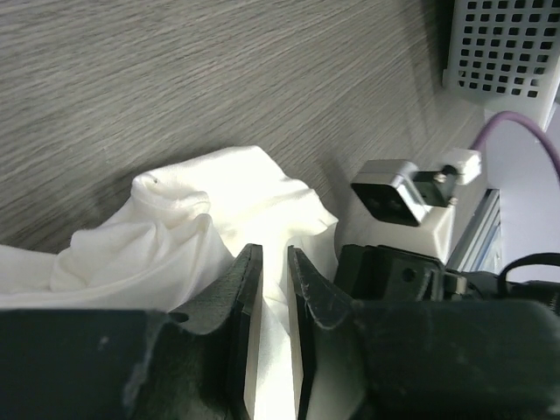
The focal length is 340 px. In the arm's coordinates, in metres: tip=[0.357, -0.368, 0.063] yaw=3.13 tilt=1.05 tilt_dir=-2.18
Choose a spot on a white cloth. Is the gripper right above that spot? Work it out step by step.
White cloth: at (193, 212)
Going straight down, the gripper lands at: (229, 245)
Error right in the picture ~ -0.021 m
Error up in the picture ~ 0.018 m
Picture right, in the arm's axes = (cos(yaw), sin(yaw)) = (cos(3.13), sin(3.13)) = (-1.000, 0.012)
Picture up, in the arm's axes = (-sin(yaw), cos(yaw)) = (-0.012, -1.000)
Move = error right * picture right + error up * picture up = -0.021 * (-1.000, 0.012) + 0.018 * (-0.012, -1.000) = (0.021, -0.018) m
Target = tip + move = (0.357, -0.368) + (0.021, -0.018) = (0.378, -0.386) m
Distance to move = sqrt(0.021**2 + (-0.018)**2) = 0.028 m
Lined up (within 0.02 m)? 0.028 >= 0.02, so no
